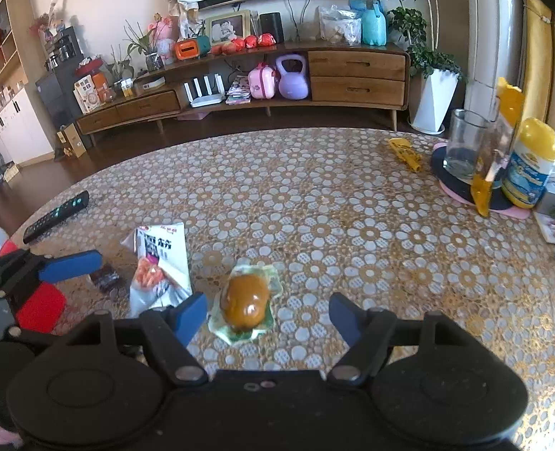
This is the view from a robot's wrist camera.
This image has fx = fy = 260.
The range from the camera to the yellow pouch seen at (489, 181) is 224 millimetres.
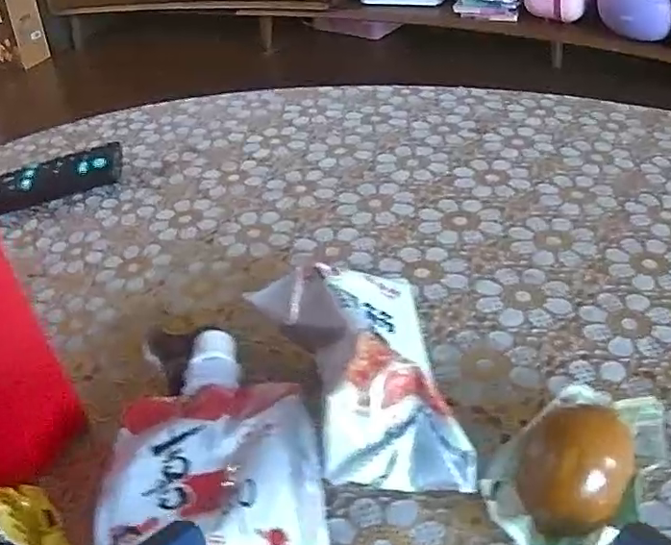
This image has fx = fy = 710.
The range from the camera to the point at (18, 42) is 2274 millimetres.
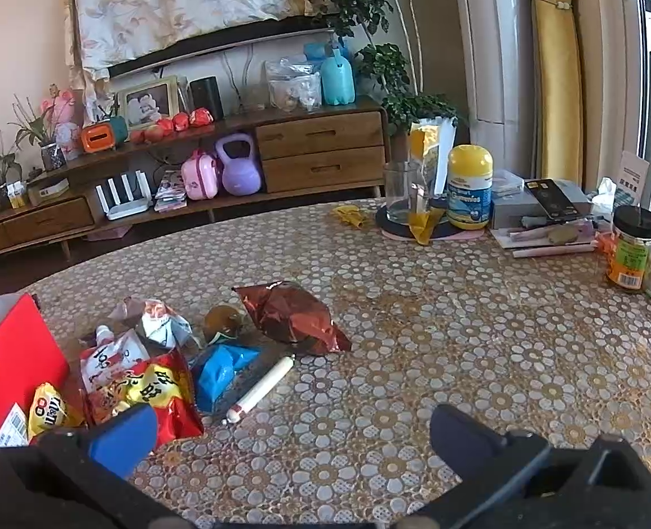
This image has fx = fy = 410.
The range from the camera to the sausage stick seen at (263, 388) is 341 millimetres.
